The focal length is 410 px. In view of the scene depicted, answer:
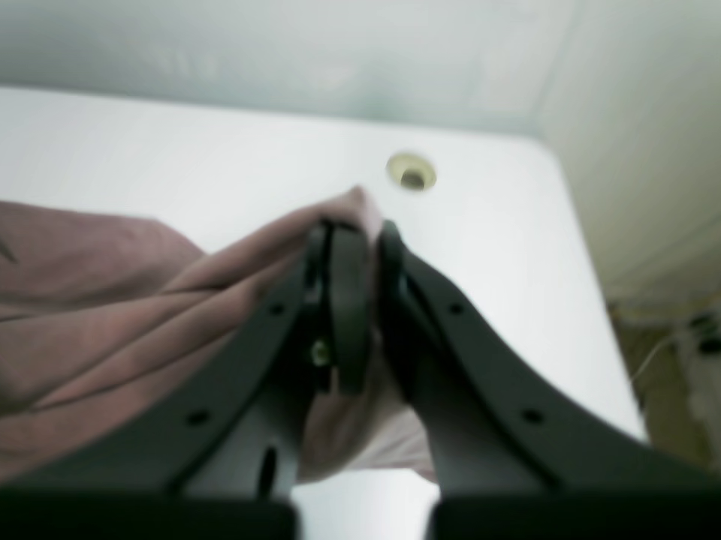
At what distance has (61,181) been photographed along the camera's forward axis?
16.72 inches

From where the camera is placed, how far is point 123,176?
0.441 m

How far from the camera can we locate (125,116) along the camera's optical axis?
1.564 feet

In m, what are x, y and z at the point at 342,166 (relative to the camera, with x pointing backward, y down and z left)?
(-0.506, -0.127, 0.022)

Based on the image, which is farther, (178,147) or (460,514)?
(178,147)

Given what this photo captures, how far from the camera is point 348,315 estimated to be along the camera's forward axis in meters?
0.093

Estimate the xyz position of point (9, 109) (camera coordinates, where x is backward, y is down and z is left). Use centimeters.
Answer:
(-45.1, -17.6, 38.3)

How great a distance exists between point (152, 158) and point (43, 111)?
0.132 metres

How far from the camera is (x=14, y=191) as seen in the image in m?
0.410

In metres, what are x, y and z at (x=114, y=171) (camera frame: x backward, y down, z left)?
(-0.441, -0.105, 0.262)

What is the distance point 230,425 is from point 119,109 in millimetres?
538

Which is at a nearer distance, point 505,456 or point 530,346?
point 505,456

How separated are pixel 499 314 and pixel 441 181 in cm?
18.6

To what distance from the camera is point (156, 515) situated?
37mm

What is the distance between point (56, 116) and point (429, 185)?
433 mm

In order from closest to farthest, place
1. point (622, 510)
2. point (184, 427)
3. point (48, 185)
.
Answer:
point (622, 510), point (184, 427), point (48, 185)

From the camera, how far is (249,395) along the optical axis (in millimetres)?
63

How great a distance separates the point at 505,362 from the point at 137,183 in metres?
0.467

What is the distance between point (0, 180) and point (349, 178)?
1.172ft

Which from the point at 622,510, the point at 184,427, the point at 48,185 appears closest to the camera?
the point at 622,510

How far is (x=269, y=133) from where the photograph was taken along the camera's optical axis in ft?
1.663

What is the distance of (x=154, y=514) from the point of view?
0.122 ft

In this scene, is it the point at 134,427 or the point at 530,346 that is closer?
the point at 134,427
